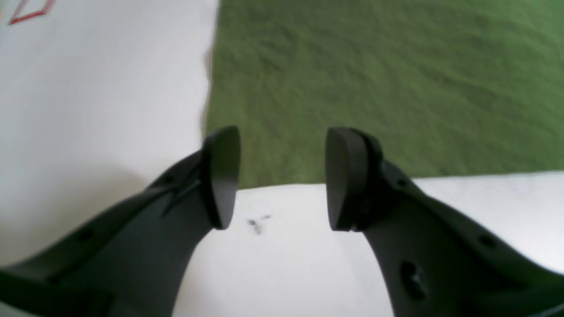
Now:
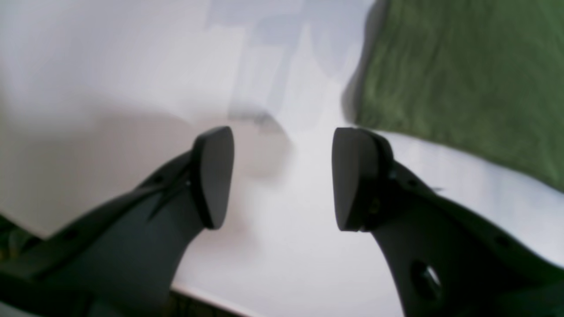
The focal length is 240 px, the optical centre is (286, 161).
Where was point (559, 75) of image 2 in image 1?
[340, 103]
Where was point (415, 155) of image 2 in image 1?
[244, 198]
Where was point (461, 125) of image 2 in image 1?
[274, 164]
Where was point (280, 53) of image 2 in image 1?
[138, 165]
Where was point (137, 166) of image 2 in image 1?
hidden
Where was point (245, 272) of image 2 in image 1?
out of view
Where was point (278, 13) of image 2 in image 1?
[133, 139]
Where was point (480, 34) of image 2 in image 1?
[275, 99]
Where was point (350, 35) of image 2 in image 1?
[184, 134]
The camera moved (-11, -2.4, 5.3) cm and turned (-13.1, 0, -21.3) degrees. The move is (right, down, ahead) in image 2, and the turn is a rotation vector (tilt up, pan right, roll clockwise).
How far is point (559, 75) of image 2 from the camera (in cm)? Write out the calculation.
In image 1: (340, 103)
Lens distortion: too large to triangulate
Depth ≈ 15.9 cm
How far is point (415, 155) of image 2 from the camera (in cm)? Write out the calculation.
In image 1: (244, 198)
Lens distortion: small
With the camera's turn undone = (244, 198) rotated by (13.1, 0, 21.3) degrees = (244, 126)
Shift in x = 244 − 415 = -171 px
Pixels from centre = 244 − 286 = -42 px
Depth = (focal length × move right − pixels from centre × move ahead) ÷ shift = (240 × (-11) − (-42) × 5.3) ÷ (-171) = (-2640 − (-222.6)) ÷ (-171) = -2417.4 ÷ (-171) = 14.1 cm
